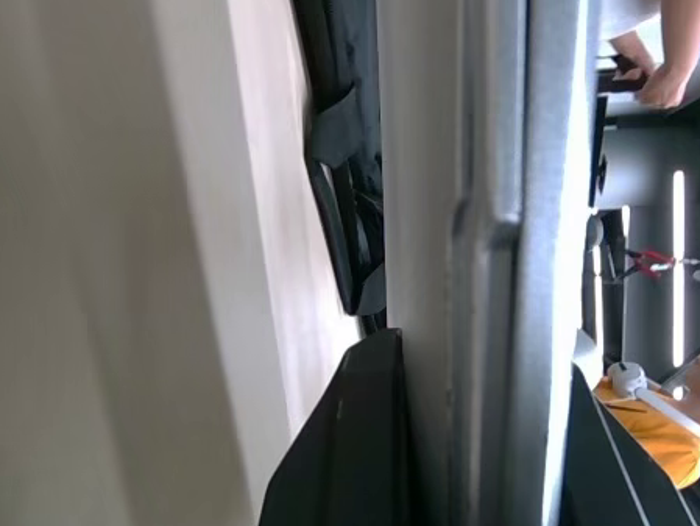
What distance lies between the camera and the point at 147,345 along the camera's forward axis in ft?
0.472

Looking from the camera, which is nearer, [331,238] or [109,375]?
[109,375]

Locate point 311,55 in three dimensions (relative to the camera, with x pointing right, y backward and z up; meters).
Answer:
(-0.018, -0.312, 0.103)

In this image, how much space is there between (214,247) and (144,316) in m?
0.044

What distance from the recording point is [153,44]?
0.164 metres

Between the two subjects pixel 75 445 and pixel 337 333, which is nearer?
pixel 75 445

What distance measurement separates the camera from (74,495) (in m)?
0.112

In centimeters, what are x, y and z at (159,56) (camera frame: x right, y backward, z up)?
(-4.9, -16.6, 5.4)

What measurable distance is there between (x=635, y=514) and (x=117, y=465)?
0.101 meters

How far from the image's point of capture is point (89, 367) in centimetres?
12.2

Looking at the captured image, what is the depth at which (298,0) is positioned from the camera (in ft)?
0.970

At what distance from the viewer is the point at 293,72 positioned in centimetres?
30.1

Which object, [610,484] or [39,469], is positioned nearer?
[610,484]

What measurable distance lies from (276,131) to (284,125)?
0.046ft

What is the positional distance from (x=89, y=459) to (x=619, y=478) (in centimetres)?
9.6

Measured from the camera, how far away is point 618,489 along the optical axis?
6.2 centimetres

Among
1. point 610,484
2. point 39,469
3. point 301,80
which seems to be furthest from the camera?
point 301,80

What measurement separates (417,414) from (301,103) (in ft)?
0.857

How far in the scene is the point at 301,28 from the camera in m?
0.305

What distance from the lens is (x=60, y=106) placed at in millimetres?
125

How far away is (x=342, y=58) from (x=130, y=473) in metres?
0.235

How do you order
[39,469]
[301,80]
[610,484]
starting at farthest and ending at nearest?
[301,80], [39,469], [610,484]

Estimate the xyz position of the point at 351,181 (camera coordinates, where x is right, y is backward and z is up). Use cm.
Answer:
(0.2, -34.7, 4.5)
